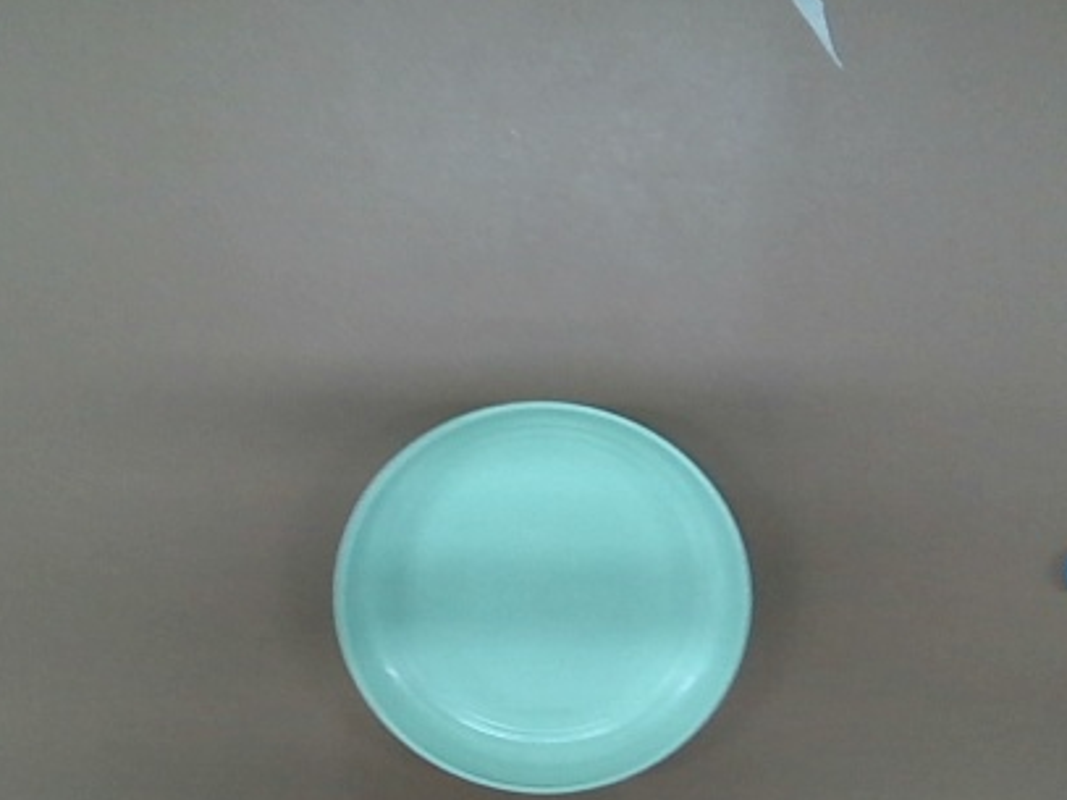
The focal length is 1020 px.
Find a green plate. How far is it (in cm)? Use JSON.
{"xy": [546, 594], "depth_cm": 51.2}
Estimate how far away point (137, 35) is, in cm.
46.6
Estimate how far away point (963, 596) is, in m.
0.514
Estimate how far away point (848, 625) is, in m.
0.518
